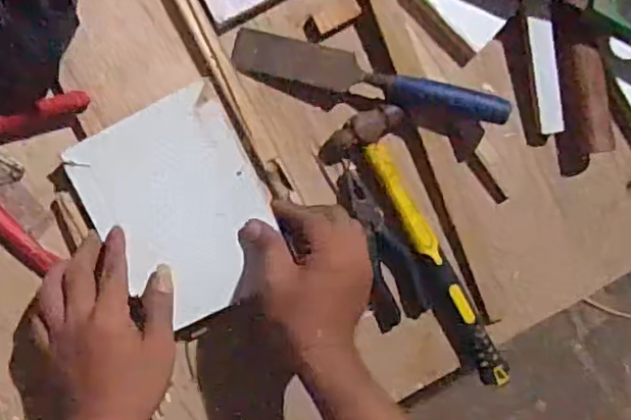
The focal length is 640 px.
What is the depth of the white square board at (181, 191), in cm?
53.6
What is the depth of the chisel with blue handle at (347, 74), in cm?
56.7
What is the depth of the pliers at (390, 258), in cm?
60.7
